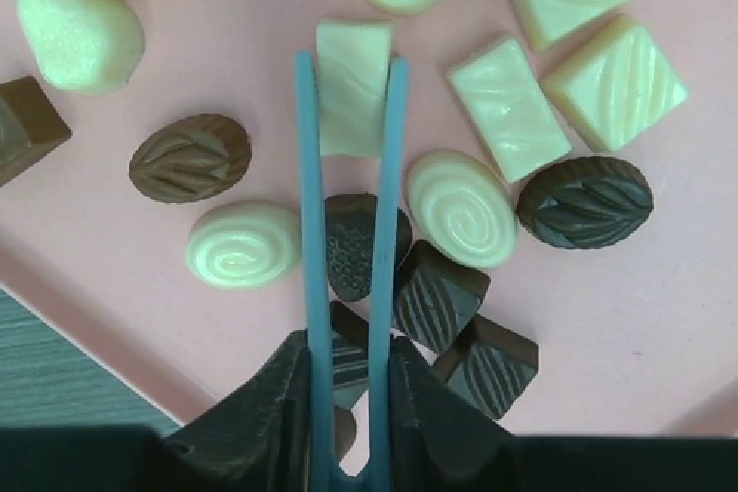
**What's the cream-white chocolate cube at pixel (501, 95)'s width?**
1.9 cm

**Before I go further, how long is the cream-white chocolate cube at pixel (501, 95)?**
3.3 cm

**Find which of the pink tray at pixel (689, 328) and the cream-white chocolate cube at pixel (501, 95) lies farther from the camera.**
the pink tray

